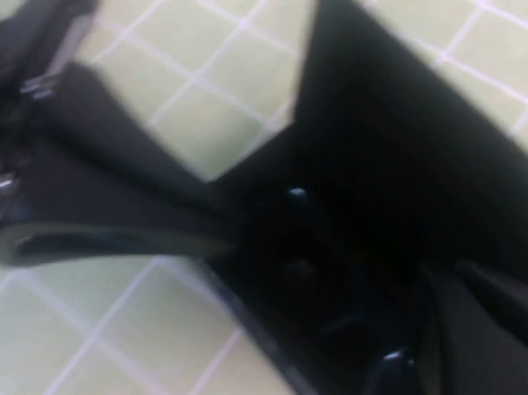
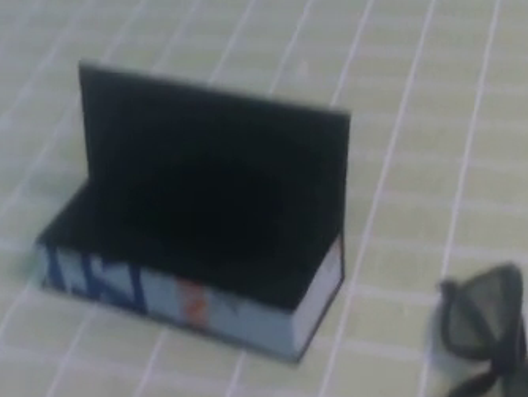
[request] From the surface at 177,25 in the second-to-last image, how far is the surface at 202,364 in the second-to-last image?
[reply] Approximately 169 mm.
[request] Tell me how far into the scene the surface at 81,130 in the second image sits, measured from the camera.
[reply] That's 645 mm.
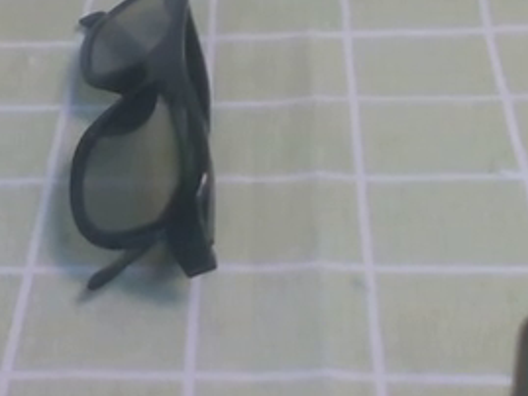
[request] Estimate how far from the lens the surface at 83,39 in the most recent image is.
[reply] Around 423 mm.
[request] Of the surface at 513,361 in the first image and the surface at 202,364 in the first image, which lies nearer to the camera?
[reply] That's the surface at 513,361 in the first image.
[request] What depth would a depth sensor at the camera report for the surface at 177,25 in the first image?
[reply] The camera is 258 mm from the surface at 177,25 in the first image.
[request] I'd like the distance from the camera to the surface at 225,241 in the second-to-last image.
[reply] Somewhere near 514 mm.
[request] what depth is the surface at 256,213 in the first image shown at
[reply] Around 198 mm.
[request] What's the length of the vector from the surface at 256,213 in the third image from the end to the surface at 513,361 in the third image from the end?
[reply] I get 132 mm.
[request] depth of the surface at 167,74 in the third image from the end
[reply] Somewhere near 247 mm.
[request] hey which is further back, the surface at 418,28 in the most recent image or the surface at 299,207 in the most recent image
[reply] That would be the surface at 418,28 in the most recent image.
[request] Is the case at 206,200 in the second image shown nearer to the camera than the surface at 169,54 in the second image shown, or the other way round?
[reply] The case at 206,200 in the second image shown sits closer.
